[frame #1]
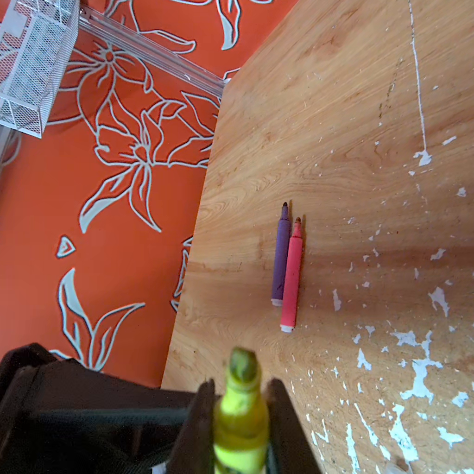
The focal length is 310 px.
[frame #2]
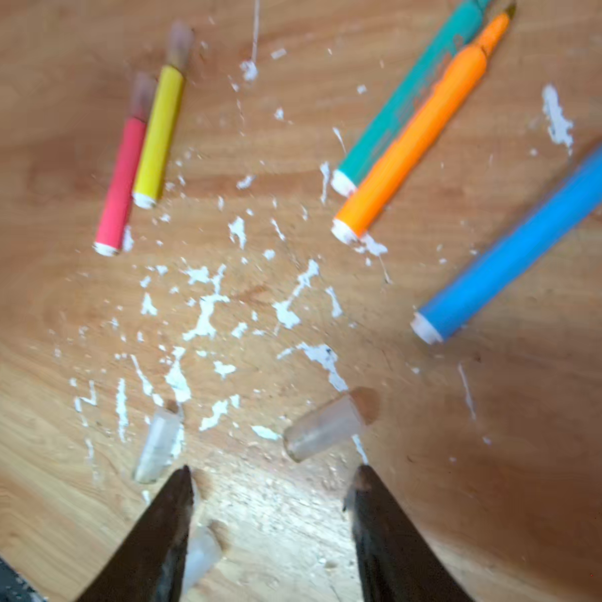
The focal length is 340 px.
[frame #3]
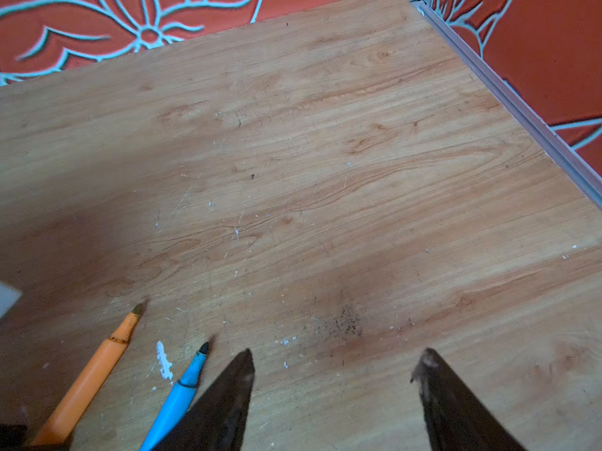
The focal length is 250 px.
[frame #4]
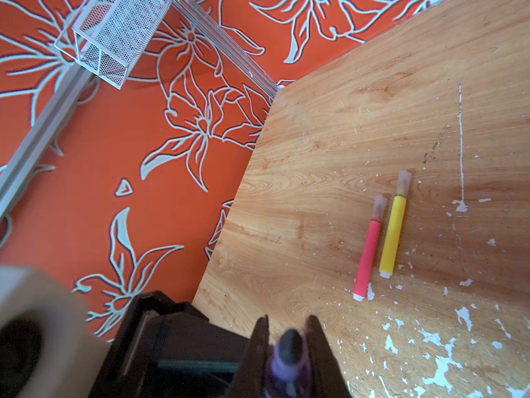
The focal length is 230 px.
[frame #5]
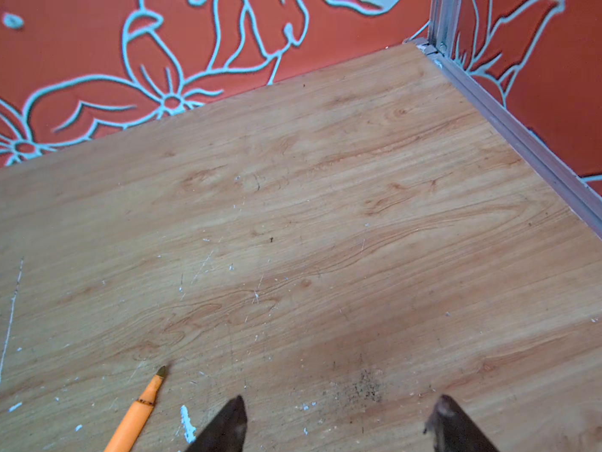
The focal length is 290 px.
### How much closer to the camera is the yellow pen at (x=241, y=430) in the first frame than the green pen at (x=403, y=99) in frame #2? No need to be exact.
0.09 m.

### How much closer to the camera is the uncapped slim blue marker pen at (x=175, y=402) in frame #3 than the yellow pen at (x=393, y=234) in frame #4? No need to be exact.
0.12 m.

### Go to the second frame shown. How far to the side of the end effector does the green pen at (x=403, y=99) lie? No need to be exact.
Right 0.07 m.

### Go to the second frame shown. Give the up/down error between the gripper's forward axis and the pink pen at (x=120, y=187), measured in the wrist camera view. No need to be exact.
Up 0.04 m.

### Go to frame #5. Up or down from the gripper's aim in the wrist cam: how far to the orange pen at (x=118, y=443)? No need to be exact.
Down 0.12 m.

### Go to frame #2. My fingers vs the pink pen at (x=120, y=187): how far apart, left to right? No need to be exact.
Left 0.11 m.

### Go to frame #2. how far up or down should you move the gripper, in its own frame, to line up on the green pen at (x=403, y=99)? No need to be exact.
Up 0.09 m.

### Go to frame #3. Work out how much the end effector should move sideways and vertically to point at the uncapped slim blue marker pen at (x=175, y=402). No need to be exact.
Left 0.10 m / down 0.09 m.

